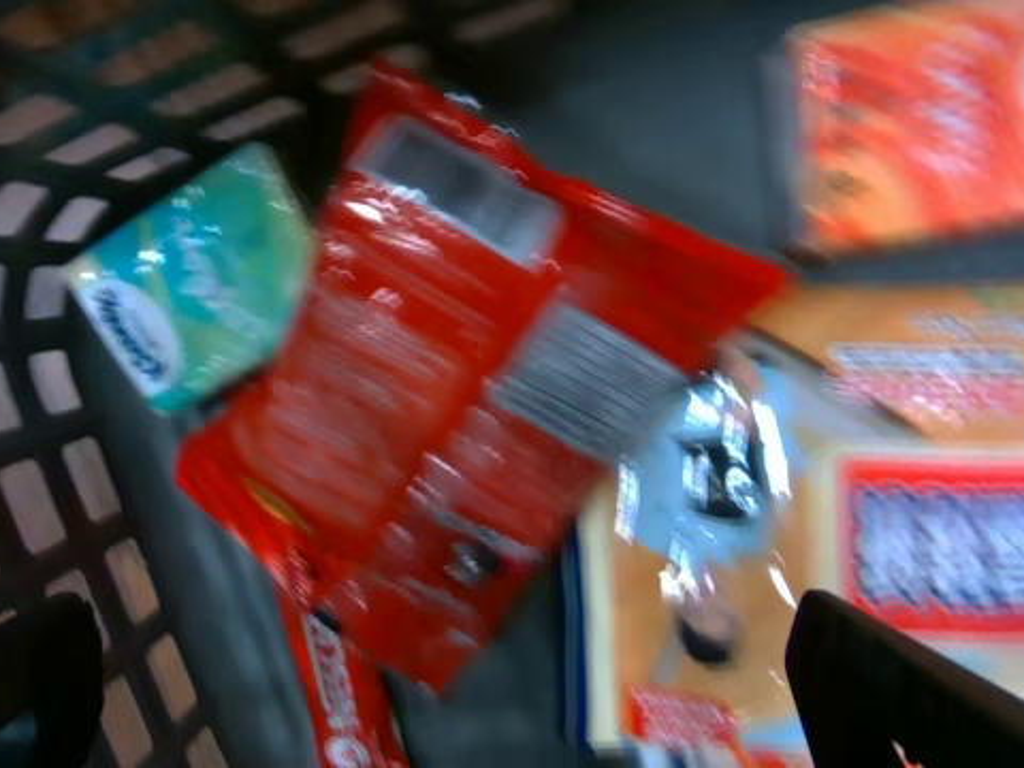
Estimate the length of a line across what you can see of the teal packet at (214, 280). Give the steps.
True size ≈ 6.9 cm
Opposite edges: (110, 351), (304, 219)
Size in the image = √((304 − 110)² + (351 − 219)²) = 235 px
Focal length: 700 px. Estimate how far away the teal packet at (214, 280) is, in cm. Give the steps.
Depth = focal length × true size / size in the image = 700 × 6.9 / 235 = 20.6 cm
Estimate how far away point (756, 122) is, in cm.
18.4
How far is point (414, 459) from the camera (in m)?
0.172
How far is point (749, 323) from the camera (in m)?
0.176
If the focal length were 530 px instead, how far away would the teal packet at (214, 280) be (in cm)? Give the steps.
Depth = focal length × true size / size in the image = 530 × 6.9 / 235 = 15.6 cm
